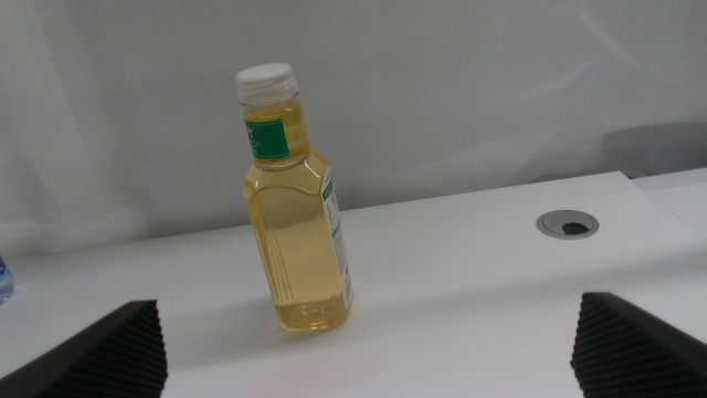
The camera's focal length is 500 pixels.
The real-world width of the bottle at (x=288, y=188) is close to 2.4 in.
